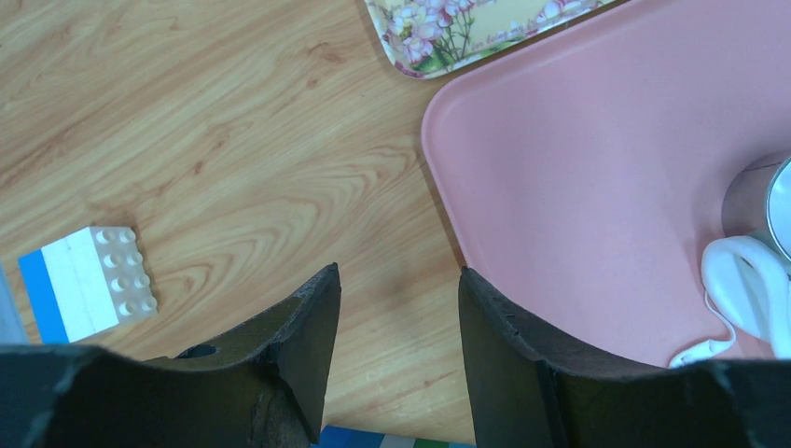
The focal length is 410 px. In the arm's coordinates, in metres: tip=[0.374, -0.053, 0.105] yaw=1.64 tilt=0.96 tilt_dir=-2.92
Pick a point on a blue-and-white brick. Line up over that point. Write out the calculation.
Blue-and-white brick: pixel (83, 274)
Spot straight below the gripper: (432, 266)
Offset right in the picture ≈ -0.211 m
Offset up in the picture ≈ -0.009 m
Picture right, in the arm's axes = (cos(yaw), sin(yaw)) = (cos(1.64), sin(1.64)) = (-0.069, 0.998)
Picture up, in the arm's axes = (-sin(yaw), cos(yaw)) = (-0.998, -0.069)
Move = offset right × picture right + offset up × picture up = -0.211 × (-0.069, 0.998) + (-0.009) × (-0.998, -0.069) = (0.024, -0.210) m
Target = tip + move = (0.374, -0.053) + (0.024, -0.210) = (0.398, -0.263) m
Length of the move = √(0.024² + (-0.210)²) = 0.211 m
Already lined up (within 0.02 m)? 0.211 ≥ 0.02, so no
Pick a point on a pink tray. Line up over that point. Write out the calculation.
Pink tray: pixel (591, 139)
Spot straight below the gripper: (432, 266)
Offset right in the picture ≈ 0.089 m
Offset up in the picture ≈ 0.072 m
Picture right, in the arm's axes = (cos(yaw), sin(yaw)) = (cos(1.64), sin(1.64)) = (-0.069, 0.998)
Picture up, in the arm's axes = (-sin(yaw), cos(yaw)) = (-0.998, -0.069)
Move = offset right × picture right + offset up × picture up = 0.089 × (-0.069, 0.998) + 0.072 × (-0.998, -0.069) = (-0.078, 0.084) m
Target = tip + move = (0.374, -0.053) + (-0.078, 0.084) = (0.296, 0.031) m
Length of the move = √((-0.078)² + 0.084²) = 0.115 m
Already lined up (within 0.02 m)? 0.115 ≥ 0.02, so no
